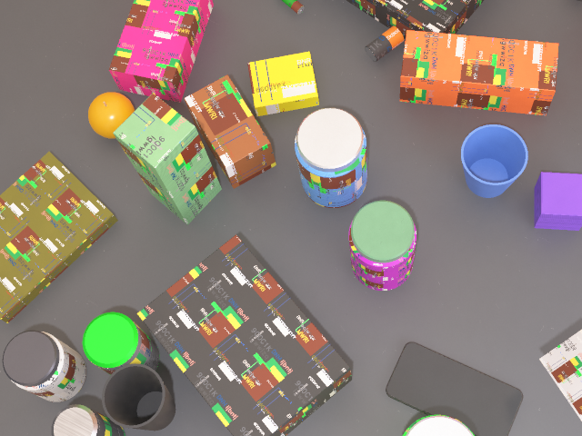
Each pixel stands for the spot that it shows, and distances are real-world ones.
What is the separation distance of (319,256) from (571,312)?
0.325m

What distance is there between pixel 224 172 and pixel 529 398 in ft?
1.609

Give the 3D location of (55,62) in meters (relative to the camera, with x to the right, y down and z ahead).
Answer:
(-0.341, -0.226, 1.363)

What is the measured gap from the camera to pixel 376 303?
47.30 inches

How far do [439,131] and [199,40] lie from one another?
36.6 centimetres

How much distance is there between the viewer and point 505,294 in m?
1.191

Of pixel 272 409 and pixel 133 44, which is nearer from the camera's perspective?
pixel 272 409

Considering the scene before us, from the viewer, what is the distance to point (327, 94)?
4.291 feet

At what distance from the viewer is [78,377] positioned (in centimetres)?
117.0

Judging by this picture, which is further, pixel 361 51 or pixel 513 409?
pixel 361 51

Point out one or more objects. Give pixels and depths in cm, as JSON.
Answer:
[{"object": "can", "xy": [118, 343], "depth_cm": 108.7}]

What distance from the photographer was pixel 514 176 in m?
1.197

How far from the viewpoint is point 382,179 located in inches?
49.53

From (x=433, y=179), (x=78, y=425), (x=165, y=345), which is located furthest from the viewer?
(x=433, y=179)

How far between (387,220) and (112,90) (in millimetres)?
476

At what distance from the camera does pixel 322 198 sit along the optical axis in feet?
3.993

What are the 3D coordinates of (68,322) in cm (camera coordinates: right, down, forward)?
(-29.0, 13.6, 122.9)

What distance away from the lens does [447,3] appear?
127.9cm
